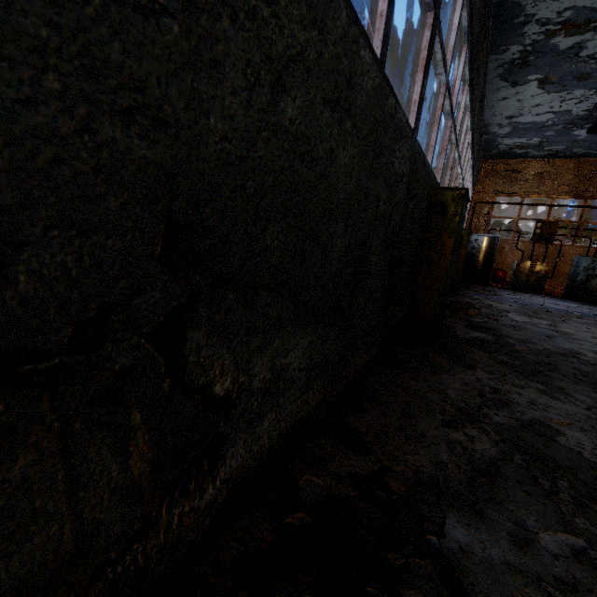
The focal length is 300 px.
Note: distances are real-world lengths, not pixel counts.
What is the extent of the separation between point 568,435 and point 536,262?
16314 mm

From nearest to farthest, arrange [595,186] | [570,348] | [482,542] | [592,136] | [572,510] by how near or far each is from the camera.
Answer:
[482,542]
[572,510]
[570,348]
[592,136]
[595,186]

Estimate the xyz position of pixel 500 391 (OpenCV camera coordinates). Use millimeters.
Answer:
(2360, 1085, 3488)

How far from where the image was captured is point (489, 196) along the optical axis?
16.9 meters

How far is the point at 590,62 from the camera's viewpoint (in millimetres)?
7957

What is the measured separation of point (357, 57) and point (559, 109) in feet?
44.8

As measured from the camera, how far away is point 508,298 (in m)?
12.4

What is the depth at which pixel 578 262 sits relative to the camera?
14289 mm

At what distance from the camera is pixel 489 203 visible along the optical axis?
53.9 feet

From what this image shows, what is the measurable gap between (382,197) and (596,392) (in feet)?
12.8

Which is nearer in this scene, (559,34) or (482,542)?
(482,542)

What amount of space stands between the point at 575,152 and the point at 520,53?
31.6ft

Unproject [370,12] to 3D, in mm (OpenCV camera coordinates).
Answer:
(485, -1919, 2004)

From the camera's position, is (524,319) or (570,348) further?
(524,319)

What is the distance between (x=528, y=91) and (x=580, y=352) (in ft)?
29.5

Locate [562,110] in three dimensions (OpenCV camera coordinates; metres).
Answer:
(9.37, -6.66, 10.58)

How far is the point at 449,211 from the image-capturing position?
15.1 feet

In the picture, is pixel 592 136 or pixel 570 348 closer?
pixel 570 348

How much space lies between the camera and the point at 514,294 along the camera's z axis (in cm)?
1418

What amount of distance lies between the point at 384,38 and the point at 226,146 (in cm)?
182

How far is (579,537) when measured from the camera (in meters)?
1.71

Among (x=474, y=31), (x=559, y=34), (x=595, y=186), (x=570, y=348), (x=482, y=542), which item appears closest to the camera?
(x=482, y=542)

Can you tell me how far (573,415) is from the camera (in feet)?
10.2
